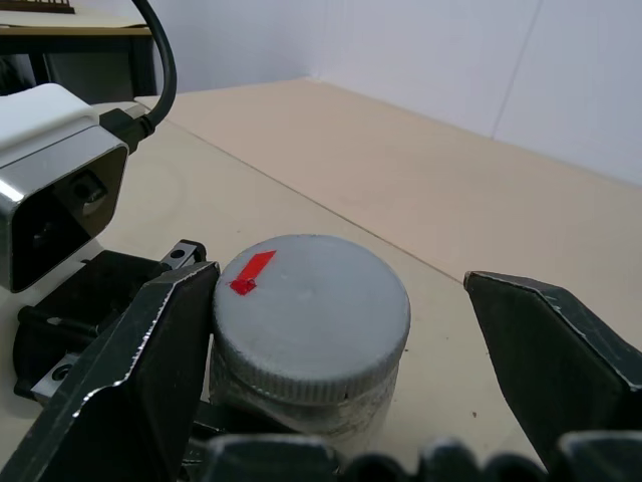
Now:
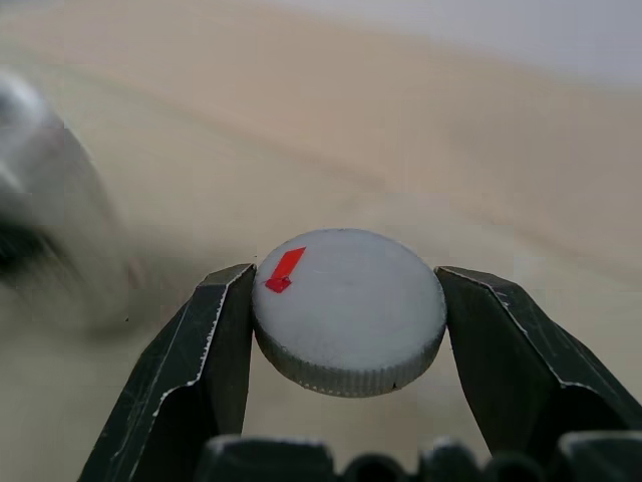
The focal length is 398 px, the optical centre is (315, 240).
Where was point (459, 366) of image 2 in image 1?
on the gripper
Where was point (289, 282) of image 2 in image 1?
moved
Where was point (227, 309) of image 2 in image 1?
on the gripper
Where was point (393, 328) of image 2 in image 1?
moved
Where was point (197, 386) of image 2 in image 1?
on the gripper
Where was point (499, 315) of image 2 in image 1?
on the gripper
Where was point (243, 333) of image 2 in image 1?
on the gripper
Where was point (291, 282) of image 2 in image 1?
moved
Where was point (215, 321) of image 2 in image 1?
on the gripper
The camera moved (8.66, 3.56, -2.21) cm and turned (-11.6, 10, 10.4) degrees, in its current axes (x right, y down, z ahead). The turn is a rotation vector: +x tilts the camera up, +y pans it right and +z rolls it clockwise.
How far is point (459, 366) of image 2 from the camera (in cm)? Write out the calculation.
In image 1: it moves with the camera, so can't triangulate
Depth by eye ~ 8.6 cm
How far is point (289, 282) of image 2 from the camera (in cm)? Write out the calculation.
In image 1: it moved, so can't triangulate
Depth by eye ~ 9.4 cm
